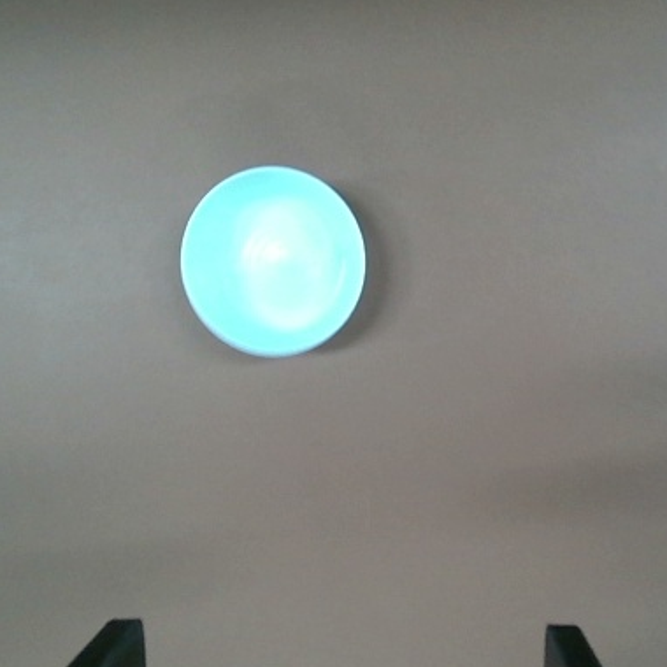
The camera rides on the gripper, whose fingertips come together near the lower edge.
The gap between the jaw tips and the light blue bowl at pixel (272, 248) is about 13.9 inches.
